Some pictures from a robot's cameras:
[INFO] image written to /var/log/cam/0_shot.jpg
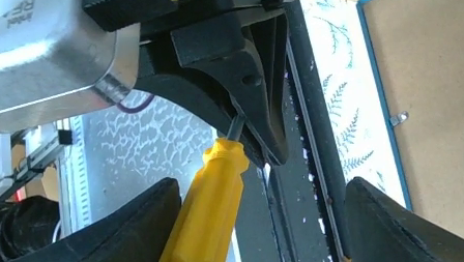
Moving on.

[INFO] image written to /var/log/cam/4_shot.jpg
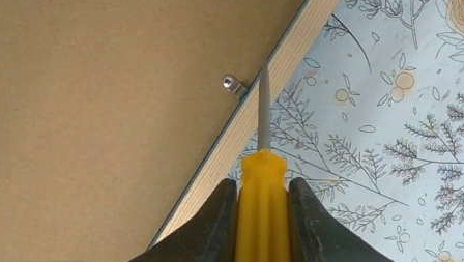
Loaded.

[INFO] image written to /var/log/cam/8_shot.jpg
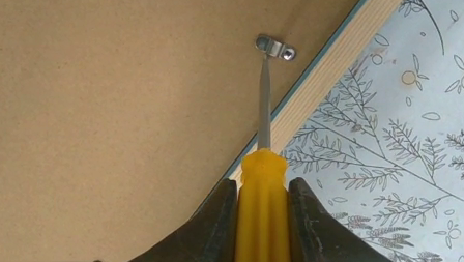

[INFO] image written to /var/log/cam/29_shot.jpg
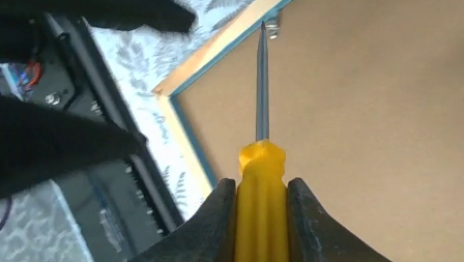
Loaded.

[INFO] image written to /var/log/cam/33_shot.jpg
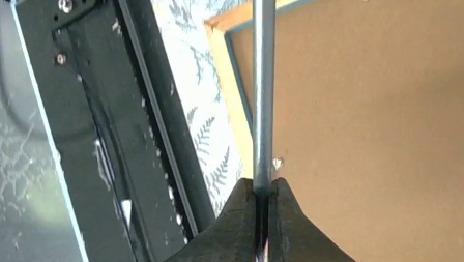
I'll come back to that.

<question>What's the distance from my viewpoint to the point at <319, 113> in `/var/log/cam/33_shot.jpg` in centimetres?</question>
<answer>34.2 cm</answer>
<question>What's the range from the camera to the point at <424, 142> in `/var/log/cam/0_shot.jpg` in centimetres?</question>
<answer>35.1 cm</answer>
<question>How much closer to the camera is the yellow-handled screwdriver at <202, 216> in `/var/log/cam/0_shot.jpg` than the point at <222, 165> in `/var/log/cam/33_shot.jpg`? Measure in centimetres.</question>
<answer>26.9 cm</answer>
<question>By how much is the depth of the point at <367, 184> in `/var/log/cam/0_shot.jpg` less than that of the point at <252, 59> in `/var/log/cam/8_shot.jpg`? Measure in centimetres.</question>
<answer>10.9 cm</answer>
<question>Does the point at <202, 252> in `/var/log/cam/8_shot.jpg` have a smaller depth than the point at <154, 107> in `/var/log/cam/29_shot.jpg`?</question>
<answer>Yes</answer>
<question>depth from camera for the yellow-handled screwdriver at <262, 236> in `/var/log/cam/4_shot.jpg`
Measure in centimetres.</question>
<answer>11.4 cm</answer>
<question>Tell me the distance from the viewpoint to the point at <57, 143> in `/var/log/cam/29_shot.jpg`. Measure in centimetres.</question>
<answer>19.7 cm</answer>
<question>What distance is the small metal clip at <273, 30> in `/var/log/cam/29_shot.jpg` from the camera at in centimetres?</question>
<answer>34.6 cm</answer>
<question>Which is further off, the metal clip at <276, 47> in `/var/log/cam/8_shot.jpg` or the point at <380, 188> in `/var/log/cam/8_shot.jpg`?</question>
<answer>The point at <380, 188> in `/var/log/cam/8_shot.jpg`</answer>
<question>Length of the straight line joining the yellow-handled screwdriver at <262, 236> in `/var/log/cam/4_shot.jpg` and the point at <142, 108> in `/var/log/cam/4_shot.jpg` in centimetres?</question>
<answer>17.0 cm</answer>
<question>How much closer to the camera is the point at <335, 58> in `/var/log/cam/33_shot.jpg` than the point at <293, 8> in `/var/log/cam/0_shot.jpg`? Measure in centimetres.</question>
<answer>14.5 cm</answer>
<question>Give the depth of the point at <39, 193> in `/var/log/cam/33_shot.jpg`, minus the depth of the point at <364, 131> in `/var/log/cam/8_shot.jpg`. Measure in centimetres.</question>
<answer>22.8 cm</answer>
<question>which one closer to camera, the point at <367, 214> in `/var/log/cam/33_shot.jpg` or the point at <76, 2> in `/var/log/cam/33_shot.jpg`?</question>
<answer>The point at <367, 214> in `/var/log/cam/33_shot.jpg`</answer>
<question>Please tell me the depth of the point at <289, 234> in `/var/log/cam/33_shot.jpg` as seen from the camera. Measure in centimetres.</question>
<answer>9.4 cm</answer>
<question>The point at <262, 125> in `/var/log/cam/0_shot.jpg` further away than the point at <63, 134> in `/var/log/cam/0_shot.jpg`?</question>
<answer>No</answer>
